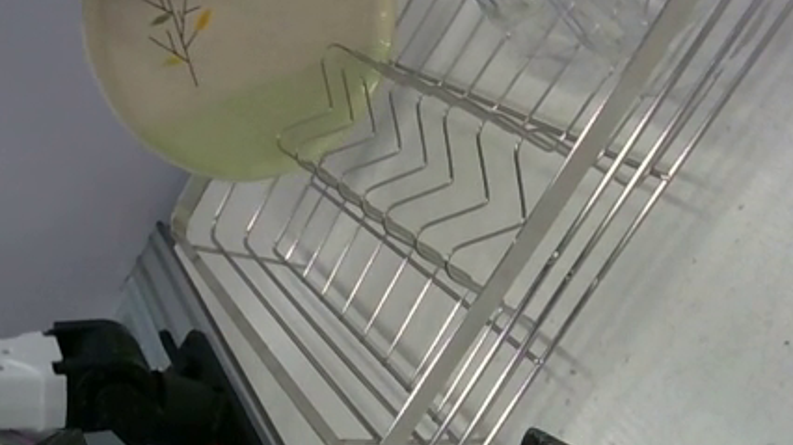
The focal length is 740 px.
Prompt: After a horizontal flip of this frame, like a selfie preview, where would the cream-and-yellow plate seen at (209, 32) appear: right or left?
Response: right

Prompt: Would pulling the cream-and-yellow plate seen at (209, 32) to the left bring it closer to the centre of the photo?
Response: no

